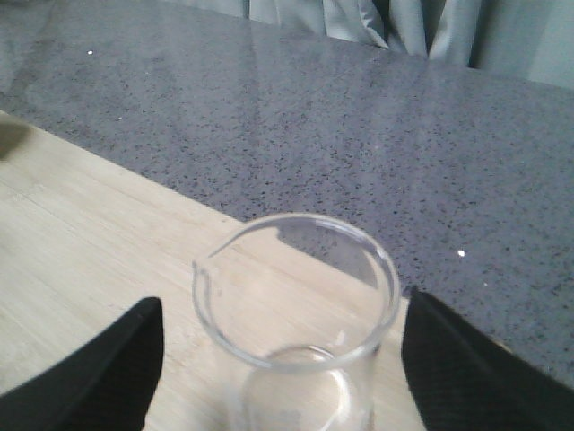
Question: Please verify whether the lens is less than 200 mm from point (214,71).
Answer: no

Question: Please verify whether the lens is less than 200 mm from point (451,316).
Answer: yes

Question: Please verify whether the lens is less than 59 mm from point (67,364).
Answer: no

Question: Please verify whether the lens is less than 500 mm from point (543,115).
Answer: yes

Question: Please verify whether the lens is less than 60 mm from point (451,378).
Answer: no

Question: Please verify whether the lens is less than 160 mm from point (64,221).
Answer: no

